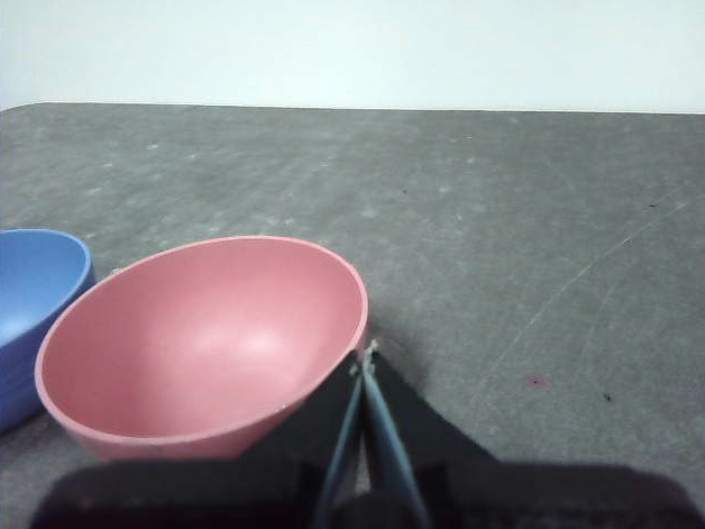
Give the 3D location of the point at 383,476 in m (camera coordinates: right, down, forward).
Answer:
(0.006, 0.042, 0.100)

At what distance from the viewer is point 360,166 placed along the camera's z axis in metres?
0.582

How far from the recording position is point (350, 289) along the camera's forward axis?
251 millimetres

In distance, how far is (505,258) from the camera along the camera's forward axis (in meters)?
0.398

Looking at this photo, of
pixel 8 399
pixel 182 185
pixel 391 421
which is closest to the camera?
pixel 391 421

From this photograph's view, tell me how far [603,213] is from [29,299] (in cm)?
45.7

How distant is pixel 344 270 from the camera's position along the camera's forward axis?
259 millimetres

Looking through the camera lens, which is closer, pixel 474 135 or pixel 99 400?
pixel 99 400

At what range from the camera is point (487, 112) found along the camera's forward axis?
0.722 m

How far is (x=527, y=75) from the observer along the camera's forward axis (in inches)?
27.65

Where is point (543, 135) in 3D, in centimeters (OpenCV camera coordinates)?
(23.8, -16.1, 62.8)

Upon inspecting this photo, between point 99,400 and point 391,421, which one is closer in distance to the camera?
point 391,421

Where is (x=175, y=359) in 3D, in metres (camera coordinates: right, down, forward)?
(-0.097, 0.052, 0.281)

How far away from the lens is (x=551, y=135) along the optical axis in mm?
626

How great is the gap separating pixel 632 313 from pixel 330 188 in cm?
31.5

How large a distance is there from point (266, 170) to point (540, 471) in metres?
0.567

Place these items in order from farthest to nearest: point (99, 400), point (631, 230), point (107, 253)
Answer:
point (107, 253) → point (631, 230) → point (99, 400)

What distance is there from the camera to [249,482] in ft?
0.181

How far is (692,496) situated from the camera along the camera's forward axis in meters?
0.225

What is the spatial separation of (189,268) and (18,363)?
0.093m

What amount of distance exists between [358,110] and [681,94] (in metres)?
0.441

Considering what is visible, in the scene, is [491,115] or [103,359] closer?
[103,359]

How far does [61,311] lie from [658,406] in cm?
31.6
